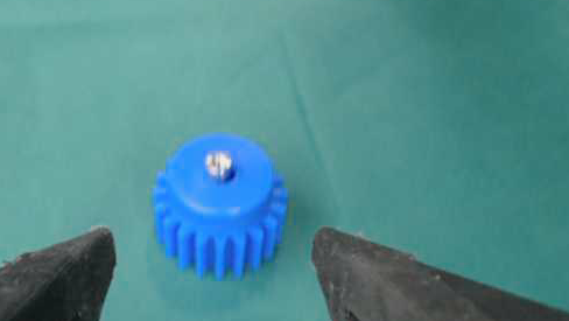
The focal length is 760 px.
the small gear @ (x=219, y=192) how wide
64 mm
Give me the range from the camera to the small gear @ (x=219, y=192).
346 mm
